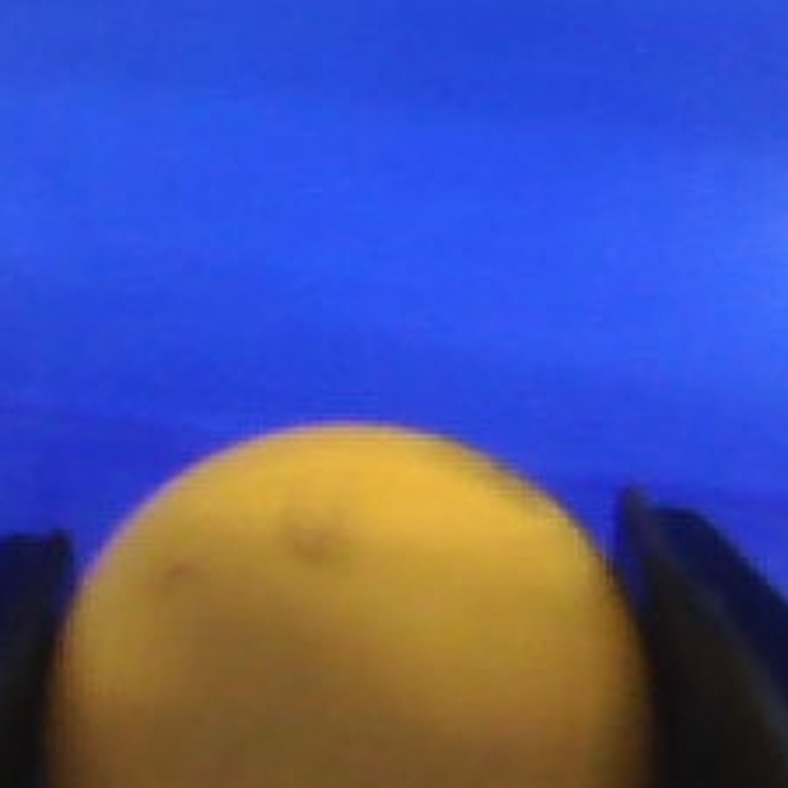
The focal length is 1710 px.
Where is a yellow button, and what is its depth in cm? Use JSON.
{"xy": [348, 691], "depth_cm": 9.5}
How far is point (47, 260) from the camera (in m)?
0.179
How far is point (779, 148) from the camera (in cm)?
13.8
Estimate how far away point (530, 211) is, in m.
0.152
